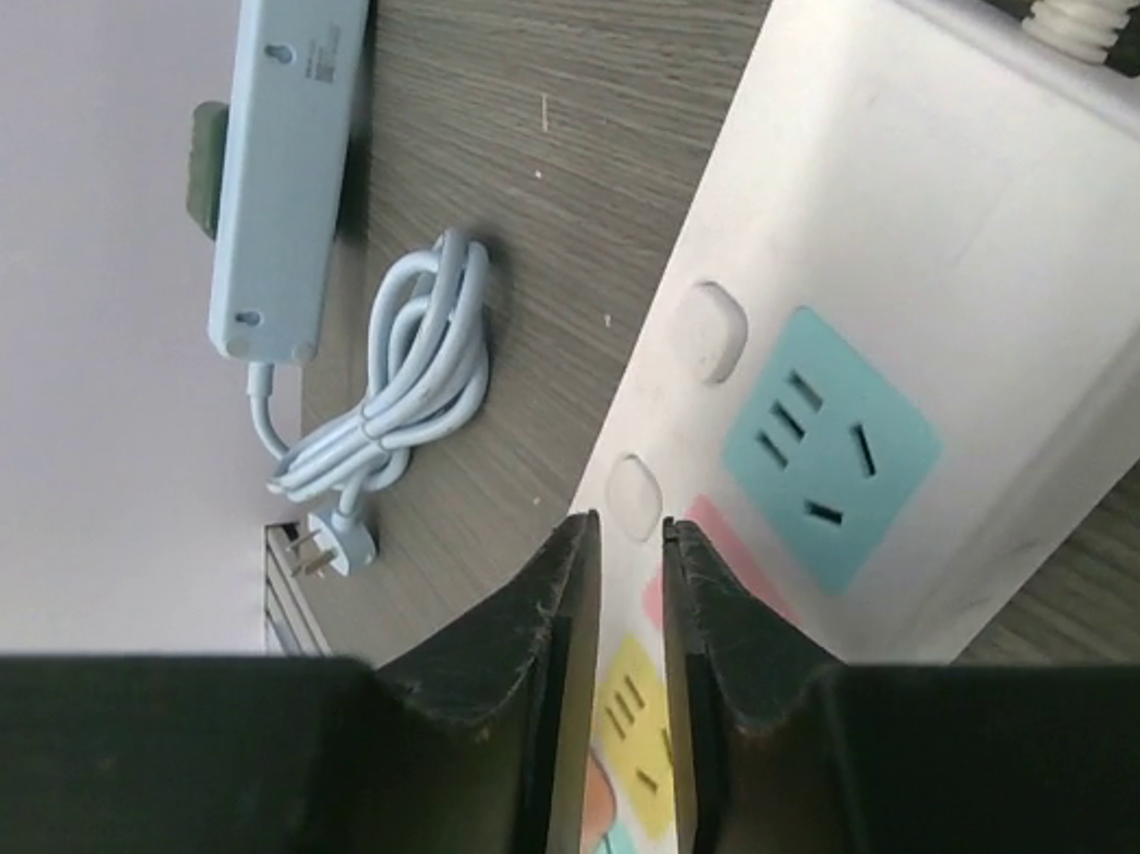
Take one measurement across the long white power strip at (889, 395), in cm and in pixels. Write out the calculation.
Actual size ≈ 8.0 cm
Edge pixels: (690, 212), (1054, 547)
Size in pixels = √((1054 − 690)² + (547 − 212)²) = 495 px
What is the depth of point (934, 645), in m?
0.130
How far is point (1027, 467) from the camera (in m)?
0.104
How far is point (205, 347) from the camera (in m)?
0.523
